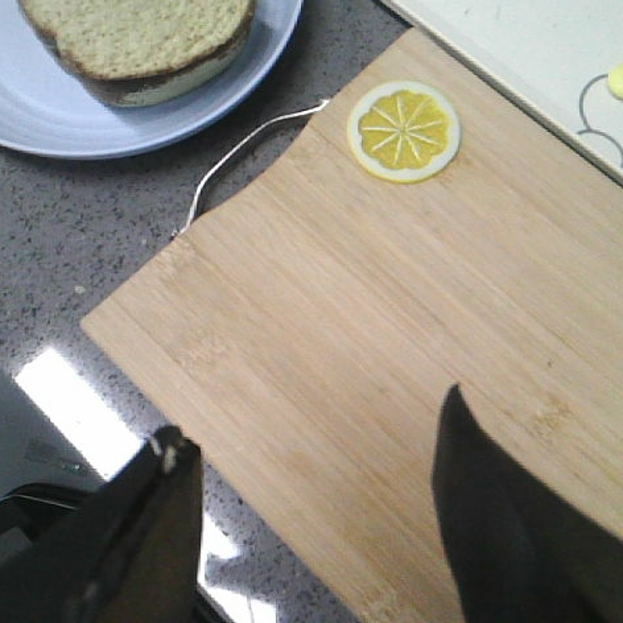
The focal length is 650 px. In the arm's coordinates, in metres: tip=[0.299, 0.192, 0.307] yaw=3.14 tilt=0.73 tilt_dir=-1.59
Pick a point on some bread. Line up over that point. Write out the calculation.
Bread: at (141, 48)
Where the gripper would land: (312, 512)
Error right in the image ~ -0.077 m
Error up in the image ~ 0.214 m
Image right, in the arm's axes = (cos(yaw), sin(yaw)) = (cos(3.14), sin(3.14)) = (-1.000, 0.002)
Image up, in the arm's axes = (-sin(yaw), cos(yaw)) = (-0.002, -1.000)
Move = error right * image right + error up * image up = -0.077 * (-1.000, 0.002) + 0.214 * (-0.002, -1.000) = (0.077, -0.214) m
Target = tip + move = (0.299, 0.192) + (0.077, -0.214) = (0.376, -0.022) m
Length of the move = sqrt(0.077**2 + (-0.214)**2) = 0.227 m
Lined up already (within 0.02 m)? 0.227 >= 0.02, so no
